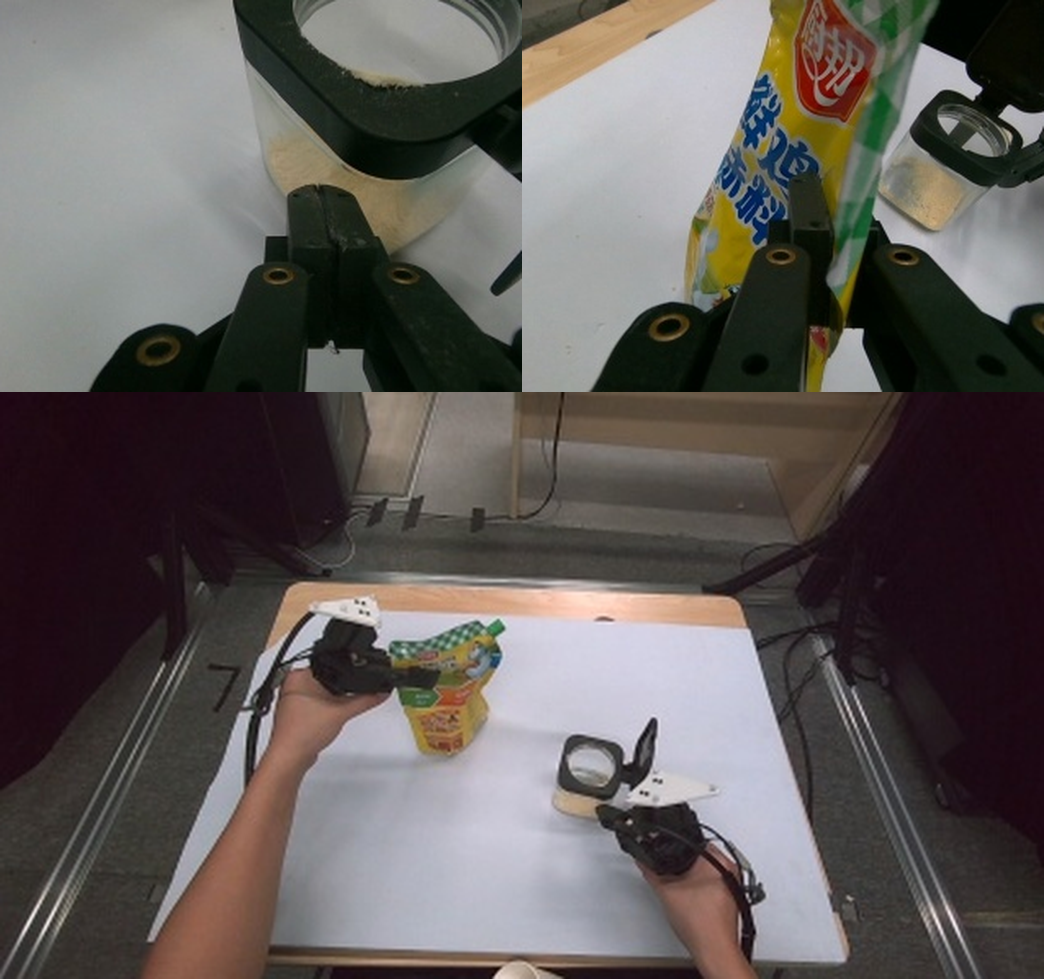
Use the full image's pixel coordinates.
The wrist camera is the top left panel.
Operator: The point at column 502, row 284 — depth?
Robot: 0.115 meters, roughly.
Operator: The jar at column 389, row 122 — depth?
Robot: 0.075 meters, roughly.
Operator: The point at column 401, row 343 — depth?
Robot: 0.057 meters, roughly.
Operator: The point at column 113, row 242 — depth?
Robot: 0.162 meters, roughly.
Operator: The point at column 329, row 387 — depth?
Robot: 0.124 meters, roughly.
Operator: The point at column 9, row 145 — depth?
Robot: 0.196 meters, roughly.
